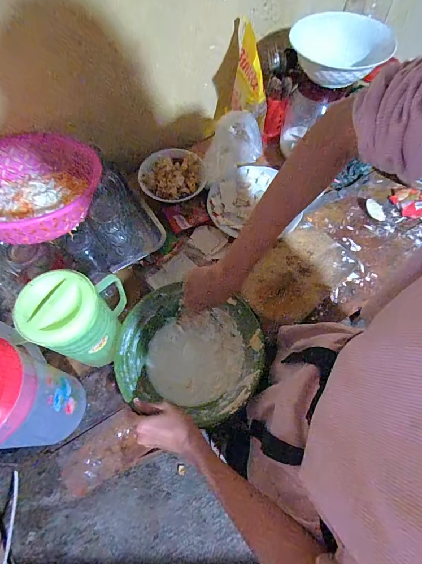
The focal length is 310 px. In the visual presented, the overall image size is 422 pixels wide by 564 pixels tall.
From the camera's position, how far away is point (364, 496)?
0.22 m

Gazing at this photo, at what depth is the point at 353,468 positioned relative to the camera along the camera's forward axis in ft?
0.79

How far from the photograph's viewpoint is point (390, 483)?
0.684 feet

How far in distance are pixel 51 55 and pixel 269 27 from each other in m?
0.48

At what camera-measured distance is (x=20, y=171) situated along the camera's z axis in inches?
26.47

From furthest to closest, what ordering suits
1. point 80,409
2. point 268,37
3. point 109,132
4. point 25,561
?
1. point 25,561
2. point 109,132
3. point 268,37
4. point 80,409

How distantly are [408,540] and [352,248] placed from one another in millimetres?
598

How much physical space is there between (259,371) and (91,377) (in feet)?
1.03

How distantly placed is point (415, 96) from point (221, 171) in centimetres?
57.2

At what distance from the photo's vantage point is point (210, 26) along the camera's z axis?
0.78 m

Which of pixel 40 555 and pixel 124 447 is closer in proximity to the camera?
pixel 124 447

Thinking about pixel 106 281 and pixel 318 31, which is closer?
pixel 106 281

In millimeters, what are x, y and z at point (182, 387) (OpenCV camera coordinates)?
(-52, 192, 574)

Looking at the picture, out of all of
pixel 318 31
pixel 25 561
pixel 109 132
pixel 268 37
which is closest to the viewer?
pixel 318 31

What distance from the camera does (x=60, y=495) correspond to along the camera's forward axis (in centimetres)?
115.3

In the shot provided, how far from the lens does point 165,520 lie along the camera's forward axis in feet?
3.61

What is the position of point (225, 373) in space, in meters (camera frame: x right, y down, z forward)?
(0.026, 0.170, 0.584)

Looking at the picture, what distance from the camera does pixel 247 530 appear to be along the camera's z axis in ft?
1.14

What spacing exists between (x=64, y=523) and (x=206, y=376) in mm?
1026

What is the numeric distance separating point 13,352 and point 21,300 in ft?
0.25

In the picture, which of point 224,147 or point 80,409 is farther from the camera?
point 224,147

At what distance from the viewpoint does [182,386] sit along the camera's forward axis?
574 millimetres

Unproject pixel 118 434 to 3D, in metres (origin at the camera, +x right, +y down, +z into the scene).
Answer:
(-0.159, 0.263, 0.541)
